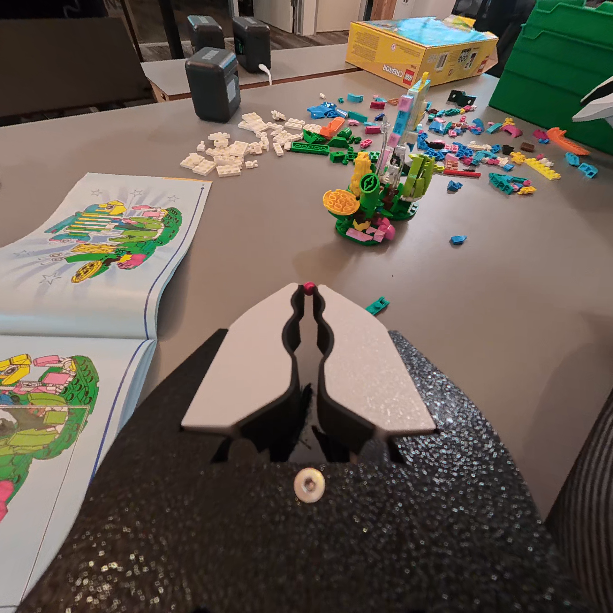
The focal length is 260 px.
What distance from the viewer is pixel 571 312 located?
8.43 inches

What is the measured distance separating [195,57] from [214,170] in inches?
6.12

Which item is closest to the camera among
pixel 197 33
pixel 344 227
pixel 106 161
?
pixel 344 227

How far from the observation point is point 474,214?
28.3cm

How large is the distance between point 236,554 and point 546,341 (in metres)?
0.249

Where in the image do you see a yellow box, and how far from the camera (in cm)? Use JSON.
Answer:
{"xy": [421, 49], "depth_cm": 44.7}

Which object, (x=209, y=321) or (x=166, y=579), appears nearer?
(x=166, y=579)

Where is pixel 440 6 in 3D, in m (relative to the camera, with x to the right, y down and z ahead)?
(1.619, -3.622, 3.109)

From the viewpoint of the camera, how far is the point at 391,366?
81 millimetres

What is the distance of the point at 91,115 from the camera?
0.335 meters

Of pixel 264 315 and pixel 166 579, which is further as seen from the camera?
pixel 264 315

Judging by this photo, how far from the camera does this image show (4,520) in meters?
0.112

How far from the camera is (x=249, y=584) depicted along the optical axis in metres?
0.038

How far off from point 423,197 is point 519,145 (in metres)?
0.251

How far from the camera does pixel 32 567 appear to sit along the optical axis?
106 mm

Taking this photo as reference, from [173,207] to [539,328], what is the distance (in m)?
0.334

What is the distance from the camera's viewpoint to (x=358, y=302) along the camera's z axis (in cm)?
20.2

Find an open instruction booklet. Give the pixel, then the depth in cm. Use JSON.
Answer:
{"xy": [83, 265], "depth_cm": 18.0}

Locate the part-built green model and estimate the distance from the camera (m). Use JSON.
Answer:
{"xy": [374, 195], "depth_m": 0.206}

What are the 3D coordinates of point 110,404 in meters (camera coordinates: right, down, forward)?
(-0.103, 0.052, 0.135)
